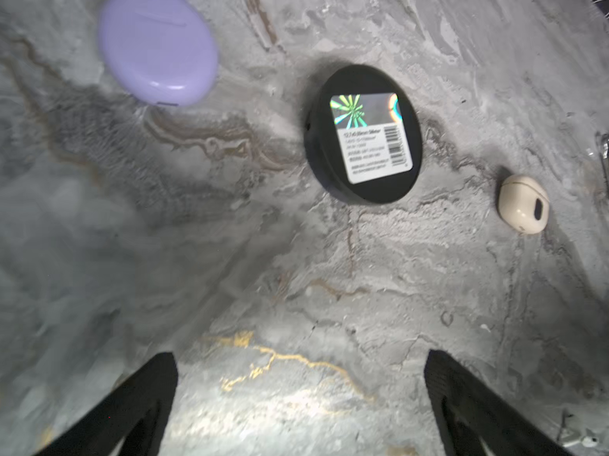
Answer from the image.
Looking at this frame, should the TCP go left to align with the black disc @ 362,133? True or false?
False
Along the approach vector, what's the offset from the TCP to the black disc @ 362,133?
4.1 inches
Which way, up or down in its own camera frame, should the end effector shift to point directly at the black disc @ 362,133?
Up
